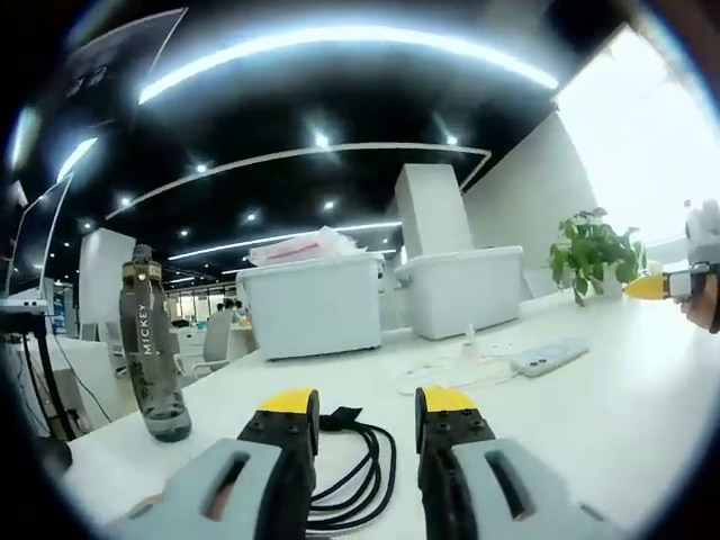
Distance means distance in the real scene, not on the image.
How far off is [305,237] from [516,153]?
339.8 cm

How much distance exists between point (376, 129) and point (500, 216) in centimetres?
231.0

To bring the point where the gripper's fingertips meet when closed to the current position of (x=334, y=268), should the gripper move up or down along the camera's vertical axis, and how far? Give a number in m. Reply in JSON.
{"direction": "up", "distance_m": 0.066}

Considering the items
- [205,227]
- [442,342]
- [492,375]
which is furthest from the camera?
[205,227]

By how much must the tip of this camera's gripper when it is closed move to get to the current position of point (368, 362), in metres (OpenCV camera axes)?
(0.003, 0.159, 0.410)

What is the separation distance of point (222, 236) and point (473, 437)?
5.716 meters

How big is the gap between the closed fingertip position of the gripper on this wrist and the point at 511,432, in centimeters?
17.2

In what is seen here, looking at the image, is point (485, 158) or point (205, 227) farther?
point (205, 227)

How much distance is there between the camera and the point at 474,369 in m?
0.353

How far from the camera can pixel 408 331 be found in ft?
2.944

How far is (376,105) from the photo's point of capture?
2.167 m

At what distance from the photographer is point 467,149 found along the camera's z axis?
9.119ft

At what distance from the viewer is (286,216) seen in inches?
177.18

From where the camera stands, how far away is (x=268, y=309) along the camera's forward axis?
62.9 cm

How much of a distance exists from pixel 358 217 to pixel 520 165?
335.9 centimetres

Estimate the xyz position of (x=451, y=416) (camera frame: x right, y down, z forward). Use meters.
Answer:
(0.033, 0.056, 0.077)

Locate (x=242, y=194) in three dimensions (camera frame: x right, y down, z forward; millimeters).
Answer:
(-2121, -1350, 3440)

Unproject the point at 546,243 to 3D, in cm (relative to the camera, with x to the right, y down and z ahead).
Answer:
(225.1, -38.8, 237.4)

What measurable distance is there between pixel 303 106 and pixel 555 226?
3218 mm

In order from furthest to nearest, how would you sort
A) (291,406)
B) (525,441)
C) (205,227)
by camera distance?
(205,227) > (525,441) > (291,406)

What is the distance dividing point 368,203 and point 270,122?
8.574ft

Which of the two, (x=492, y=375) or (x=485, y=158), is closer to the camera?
(x=492, y=375)

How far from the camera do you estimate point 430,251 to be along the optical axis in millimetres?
2841

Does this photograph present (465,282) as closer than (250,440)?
No

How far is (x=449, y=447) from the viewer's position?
0.059 m

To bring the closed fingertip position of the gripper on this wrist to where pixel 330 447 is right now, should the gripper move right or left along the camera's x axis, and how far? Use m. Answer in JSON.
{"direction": "left", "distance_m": 0.037}

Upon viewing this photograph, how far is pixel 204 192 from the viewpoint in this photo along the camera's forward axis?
3098 millimetres
